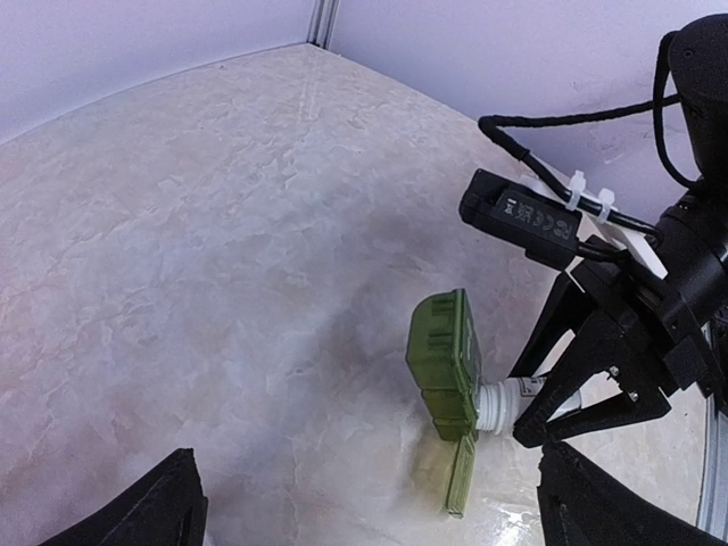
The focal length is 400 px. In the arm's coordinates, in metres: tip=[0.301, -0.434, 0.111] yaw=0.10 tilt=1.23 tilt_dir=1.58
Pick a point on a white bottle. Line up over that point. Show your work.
White bottle: at (506, 398)
Spot straight below the gripper: (321, 523)
Error right in the picture ≈ 0.088 m
Error up in the picture ≈ 0.056 m
Picture right, in the arm's axes = (cos(yaw), sin(yaw)) = (cos(0.10), sin(0.10)) = (0.995, 0.100)
Picture up, in the arm's axes = (-sin(yaw), cos(yaw)) = (-0.100, 0.995)
Move = error right * picture right + error up * picture up = 0.088 * (0.995, 0.100) + 0.056 * (-0.100, 0.995) = (0.082, 0.065) m
Goal = tip + move = (0.301, -0.434) + (0.082, 0.065) = (0.383, -0.369) m
Distance to move = sqrt(0.082^2 + 0.065^2) = 0.105 m
Lined up before the move (within 0.02 m)? 0.105 >= 0.02, so no
